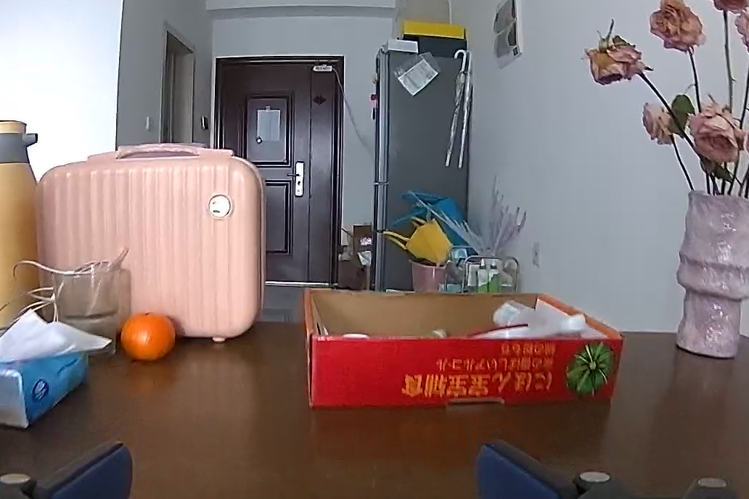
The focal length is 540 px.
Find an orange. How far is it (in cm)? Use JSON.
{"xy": [149, 334], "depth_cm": 61.2}
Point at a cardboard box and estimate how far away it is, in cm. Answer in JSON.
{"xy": [374, 350], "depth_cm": 49.0}
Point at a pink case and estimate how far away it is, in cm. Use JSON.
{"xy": [185, 209], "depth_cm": 65.2}
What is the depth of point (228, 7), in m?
4.271
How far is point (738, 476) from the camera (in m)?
0.332
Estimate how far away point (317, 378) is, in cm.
49.8
